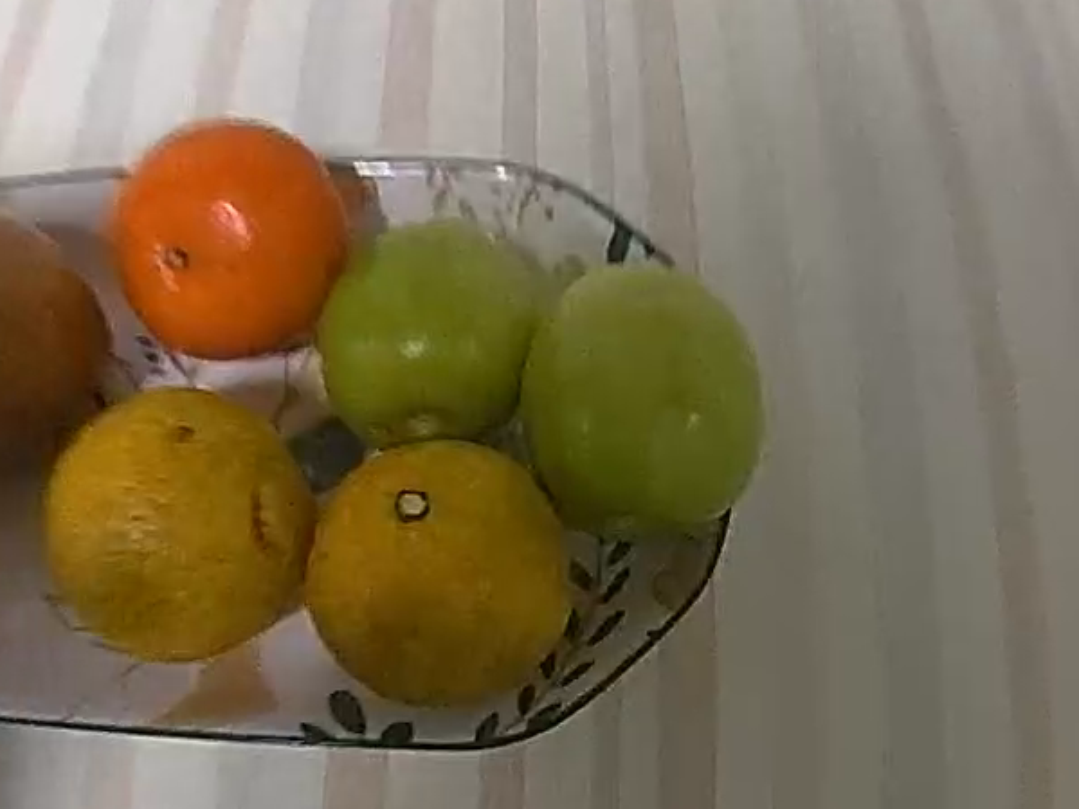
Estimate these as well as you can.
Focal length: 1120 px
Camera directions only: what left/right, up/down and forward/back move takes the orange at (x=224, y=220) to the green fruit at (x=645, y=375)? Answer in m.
Right: 0.094 m, down: 0.044 m and back: 0.032 m.
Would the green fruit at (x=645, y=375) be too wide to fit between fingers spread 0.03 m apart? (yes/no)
Yes.
